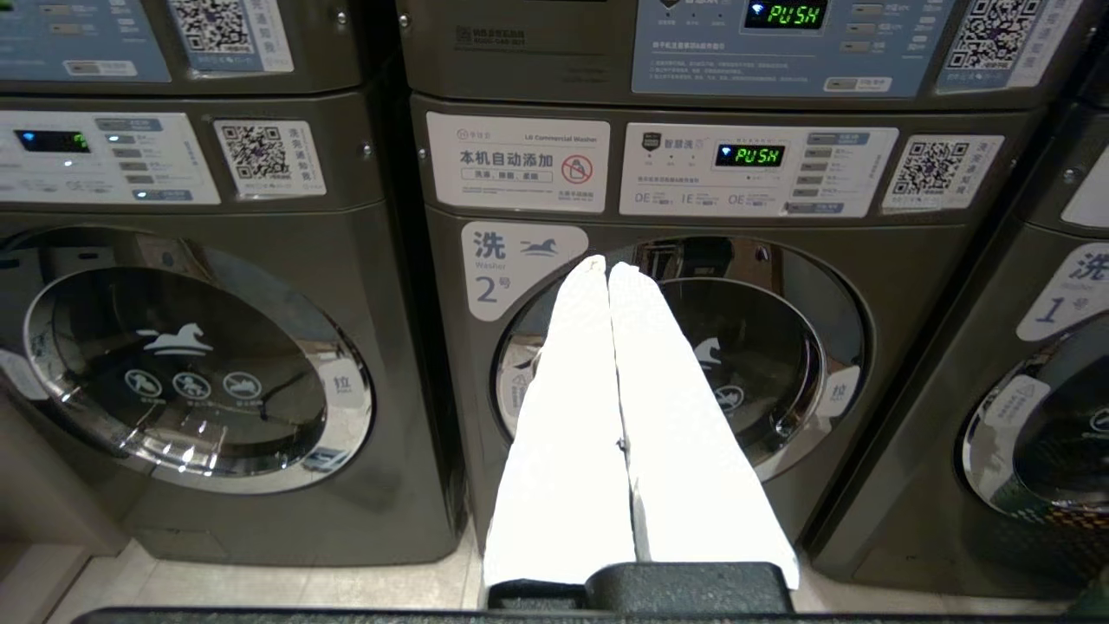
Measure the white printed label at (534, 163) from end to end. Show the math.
True size ~ 18.8 cm
Edges: (432, 158), (606, 168)
Apparent size = sqrt((606 - 432)**2 + (168 - 158)**2) = 174 px
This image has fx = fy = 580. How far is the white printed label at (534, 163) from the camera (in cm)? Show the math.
Depth = focal length * true size / apparent size = 580 * 18.8 / 174 = 62.7 cm
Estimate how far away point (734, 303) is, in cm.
74.6
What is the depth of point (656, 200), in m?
0.630
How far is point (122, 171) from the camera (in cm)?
61.7
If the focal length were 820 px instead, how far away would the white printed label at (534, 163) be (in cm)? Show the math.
Depth = focal length * true size / apparent size = 820 * 18.8 / 174 = 88.6 cm
